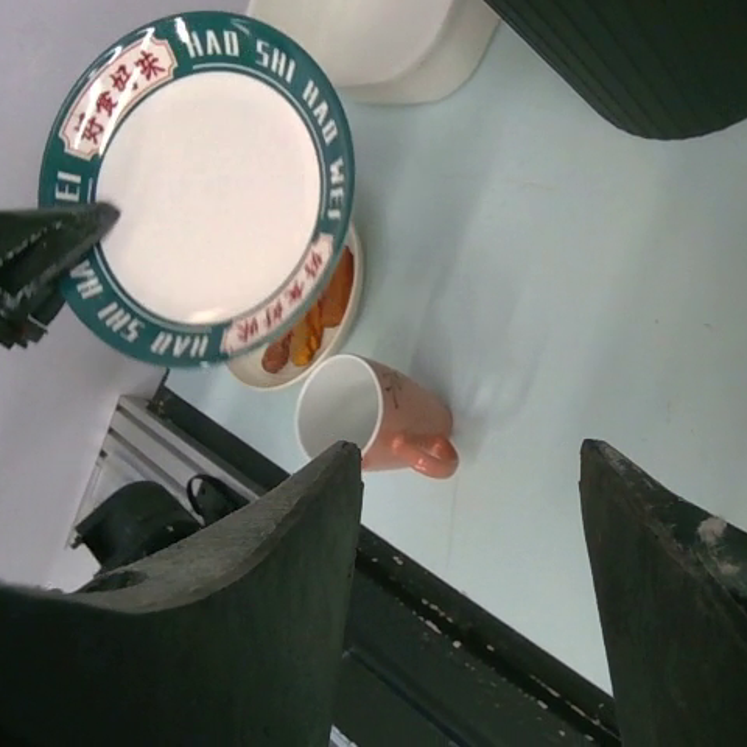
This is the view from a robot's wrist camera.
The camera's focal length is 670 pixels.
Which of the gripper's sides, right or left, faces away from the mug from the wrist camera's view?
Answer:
right
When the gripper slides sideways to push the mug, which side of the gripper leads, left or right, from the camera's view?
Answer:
left
